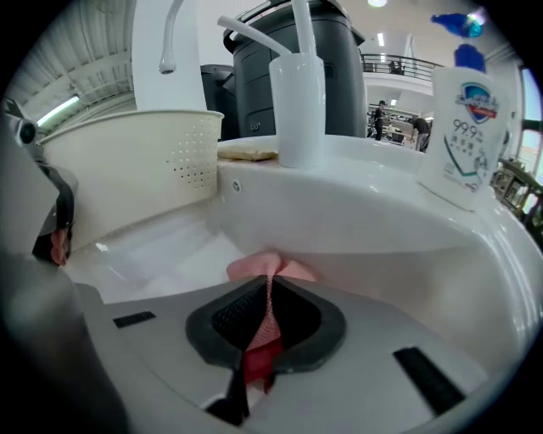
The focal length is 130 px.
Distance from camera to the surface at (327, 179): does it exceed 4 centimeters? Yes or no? Yes.
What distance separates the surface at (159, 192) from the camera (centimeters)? I'd estimate 14.0 centimeters.
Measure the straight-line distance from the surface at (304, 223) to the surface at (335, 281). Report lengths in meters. My estimate is 0.081 meters.
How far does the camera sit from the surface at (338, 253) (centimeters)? It's 12.0 centimeters away.
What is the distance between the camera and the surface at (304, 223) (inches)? The surface at (304, 223) sits about 5.4 inches away.
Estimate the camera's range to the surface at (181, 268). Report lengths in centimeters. It's about 19.8 centimeters away.
